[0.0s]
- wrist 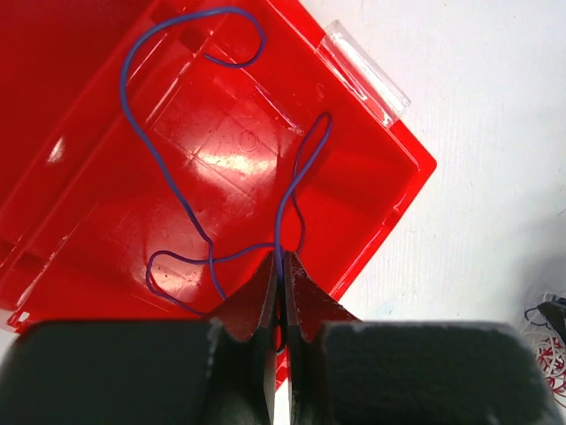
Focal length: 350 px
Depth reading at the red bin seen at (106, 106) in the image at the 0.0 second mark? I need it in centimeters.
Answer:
10.7
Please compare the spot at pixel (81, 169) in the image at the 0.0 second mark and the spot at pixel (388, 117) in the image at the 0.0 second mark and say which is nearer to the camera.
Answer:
spot at pixel (81, 169) in the image at the 0.0 second mark
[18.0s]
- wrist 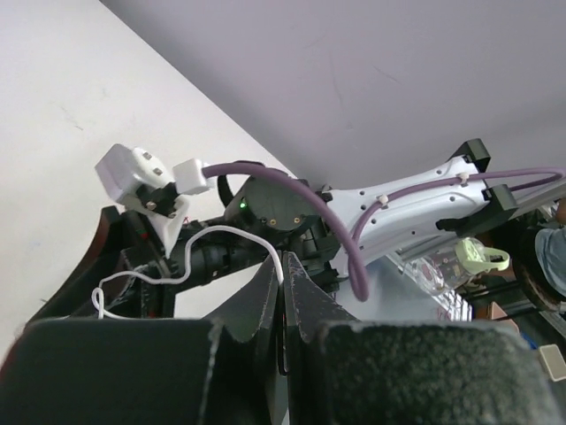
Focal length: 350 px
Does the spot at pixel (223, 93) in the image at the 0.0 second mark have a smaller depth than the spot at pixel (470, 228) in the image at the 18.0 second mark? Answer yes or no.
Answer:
Yes.
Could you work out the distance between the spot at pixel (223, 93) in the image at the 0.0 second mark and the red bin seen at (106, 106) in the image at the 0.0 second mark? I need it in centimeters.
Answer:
9.0
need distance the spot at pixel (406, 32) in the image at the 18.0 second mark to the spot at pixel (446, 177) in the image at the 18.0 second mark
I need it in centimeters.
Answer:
37.2
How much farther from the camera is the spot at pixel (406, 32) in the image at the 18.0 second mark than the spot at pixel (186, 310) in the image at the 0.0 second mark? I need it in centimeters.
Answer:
40.6
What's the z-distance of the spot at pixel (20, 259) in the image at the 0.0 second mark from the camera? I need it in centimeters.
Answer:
10.9
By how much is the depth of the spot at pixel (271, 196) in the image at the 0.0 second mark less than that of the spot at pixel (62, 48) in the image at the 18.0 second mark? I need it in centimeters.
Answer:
44.1
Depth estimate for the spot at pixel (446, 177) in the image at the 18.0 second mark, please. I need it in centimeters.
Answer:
39.0
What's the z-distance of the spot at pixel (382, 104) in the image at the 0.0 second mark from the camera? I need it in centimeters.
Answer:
13.9
